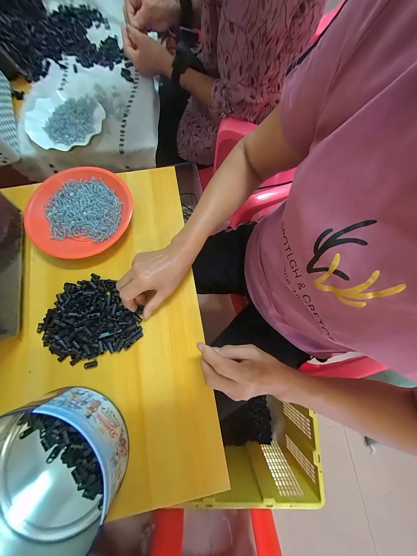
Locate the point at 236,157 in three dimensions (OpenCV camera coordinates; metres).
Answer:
(0.049, -0.209, 0.316)

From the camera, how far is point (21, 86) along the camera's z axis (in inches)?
19.60

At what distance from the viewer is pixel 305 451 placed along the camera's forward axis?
575mm

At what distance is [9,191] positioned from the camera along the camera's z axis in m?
0.38

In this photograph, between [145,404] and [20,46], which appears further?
[20,46]

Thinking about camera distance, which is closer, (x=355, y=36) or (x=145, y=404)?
(x=355, y=36)

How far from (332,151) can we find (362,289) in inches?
5.19

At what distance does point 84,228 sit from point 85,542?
1.541ft

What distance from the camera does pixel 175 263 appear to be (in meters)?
0.30

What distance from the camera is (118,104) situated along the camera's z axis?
0.50 meters

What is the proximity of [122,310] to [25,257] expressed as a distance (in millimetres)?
223

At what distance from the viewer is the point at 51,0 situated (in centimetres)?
56.6

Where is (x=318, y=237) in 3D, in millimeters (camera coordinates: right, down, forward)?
(120, -43, 197)

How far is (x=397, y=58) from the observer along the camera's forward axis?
134 mm

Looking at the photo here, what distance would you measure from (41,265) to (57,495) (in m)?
0.37

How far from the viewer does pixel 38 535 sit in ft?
0.80

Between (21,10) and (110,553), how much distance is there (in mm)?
1441

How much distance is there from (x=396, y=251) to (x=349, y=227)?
0.139ft

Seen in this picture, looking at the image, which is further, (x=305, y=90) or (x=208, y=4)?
(x=208, y=4)

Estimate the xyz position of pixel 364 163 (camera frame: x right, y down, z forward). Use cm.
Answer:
(13.2, -9.8, 15.5)

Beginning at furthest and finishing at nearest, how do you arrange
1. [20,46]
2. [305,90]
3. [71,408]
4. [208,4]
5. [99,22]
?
[99,22] → [20,46] → [208,4] → [71,408] → [305,90]

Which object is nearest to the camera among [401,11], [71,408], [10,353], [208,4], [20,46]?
[401,11]

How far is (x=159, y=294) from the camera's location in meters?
0.31
